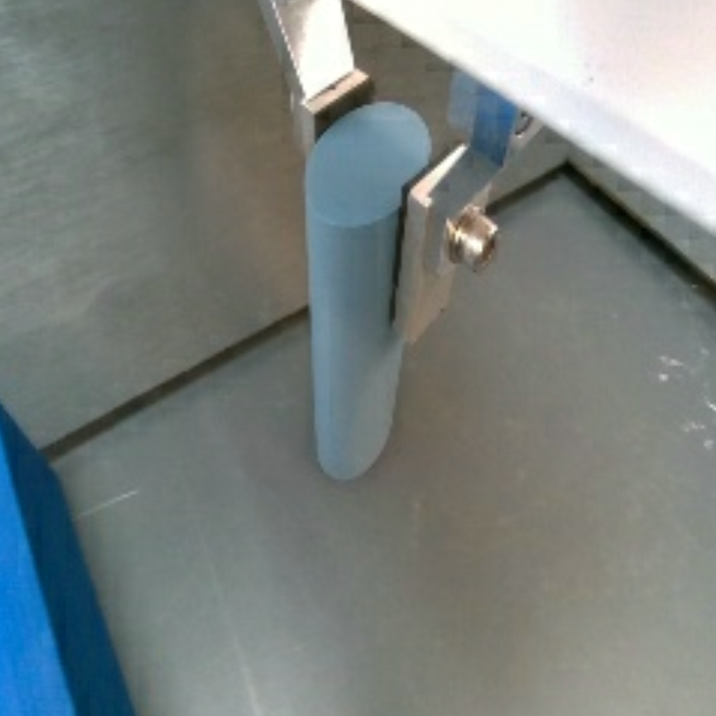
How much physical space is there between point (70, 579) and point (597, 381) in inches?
8.47

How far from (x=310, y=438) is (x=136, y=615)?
0.08 meters

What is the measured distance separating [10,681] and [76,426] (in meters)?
0.10

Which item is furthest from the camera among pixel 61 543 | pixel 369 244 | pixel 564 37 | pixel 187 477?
pixel 187 477

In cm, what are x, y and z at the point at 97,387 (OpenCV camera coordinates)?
(-10.9, 0.9, 19.3)

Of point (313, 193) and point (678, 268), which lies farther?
point (678, 268)

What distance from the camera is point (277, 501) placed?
18.5 cm

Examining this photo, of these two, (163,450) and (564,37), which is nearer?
(564,37)

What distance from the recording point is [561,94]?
68 mm

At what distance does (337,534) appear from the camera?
17.8 centimetres

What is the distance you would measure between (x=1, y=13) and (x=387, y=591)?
0.22 meters

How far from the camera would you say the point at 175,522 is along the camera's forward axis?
0.589 feet

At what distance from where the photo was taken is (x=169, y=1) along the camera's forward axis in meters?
0.19

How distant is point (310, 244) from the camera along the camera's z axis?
0.432 feet

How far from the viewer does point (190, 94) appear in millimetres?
200

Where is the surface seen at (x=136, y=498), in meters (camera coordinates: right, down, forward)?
(-0.089, 0.042, 0.185)

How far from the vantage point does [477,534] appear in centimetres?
17.8

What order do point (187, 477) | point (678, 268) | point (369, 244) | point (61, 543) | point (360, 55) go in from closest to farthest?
point (369, 244) → point (61, 543) → point (187, 477) → point (360, 55) → point (678, 268)

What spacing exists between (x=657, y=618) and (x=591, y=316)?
10.9cm

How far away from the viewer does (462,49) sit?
0.254 ft

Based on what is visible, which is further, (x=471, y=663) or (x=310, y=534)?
(x=310, y=534)

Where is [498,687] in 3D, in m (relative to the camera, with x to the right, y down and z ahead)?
(0.046, 0.081, 0.153)

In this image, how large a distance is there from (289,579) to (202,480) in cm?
4.9
